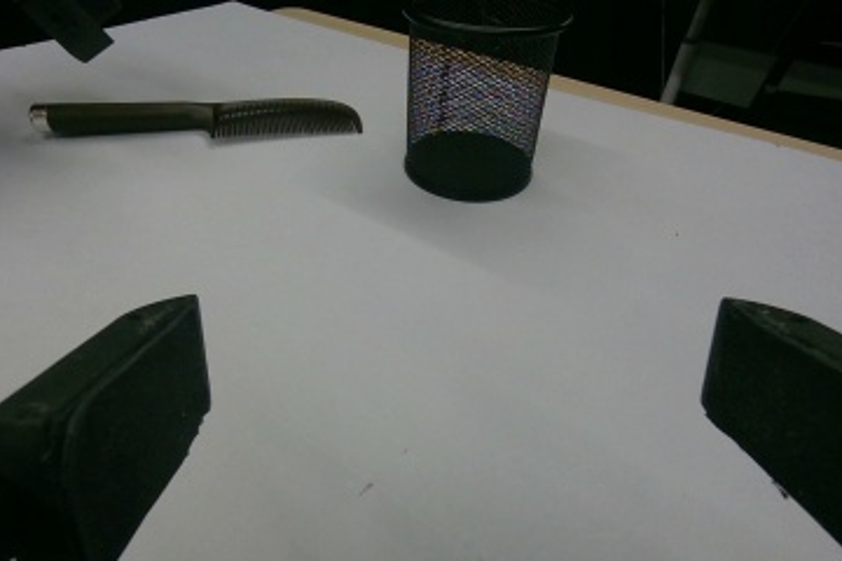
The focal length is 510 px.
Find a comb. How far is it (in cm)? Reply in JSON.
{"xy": [192, 115], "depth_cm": 35.5}
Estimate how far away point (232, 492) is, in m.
0.169
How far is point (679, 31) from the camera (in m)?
1.569
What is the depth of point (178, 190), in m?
0.304
